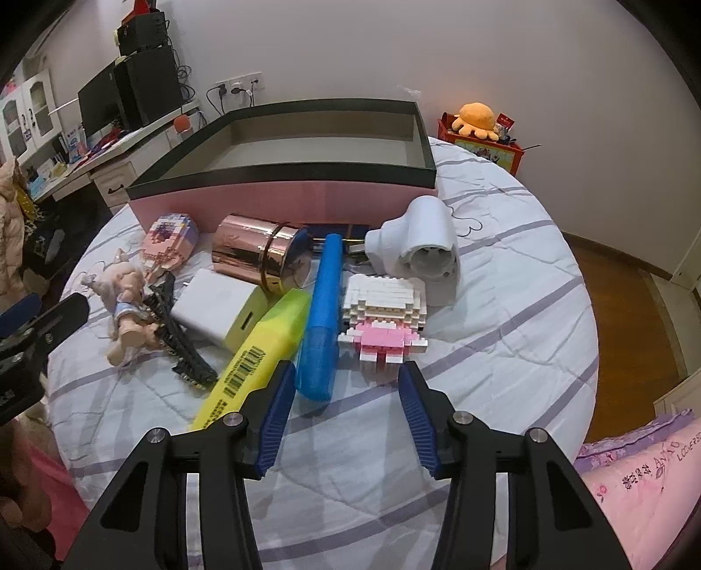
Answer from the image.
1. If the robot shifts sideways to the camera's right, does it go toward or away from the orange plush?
toward
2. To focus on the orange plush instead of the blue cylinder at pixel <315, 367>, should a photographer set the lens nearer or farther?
farther
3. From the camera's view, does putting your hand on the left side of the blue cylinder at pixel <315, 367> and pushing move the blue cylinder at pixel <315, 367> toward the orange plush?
yes
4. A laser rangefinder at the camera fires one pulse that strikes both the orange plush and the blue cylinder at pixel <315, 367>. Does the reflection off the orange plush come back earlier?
no
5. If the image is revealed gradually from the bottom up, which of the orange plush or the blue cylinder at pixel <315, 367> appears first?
the blue cylinder
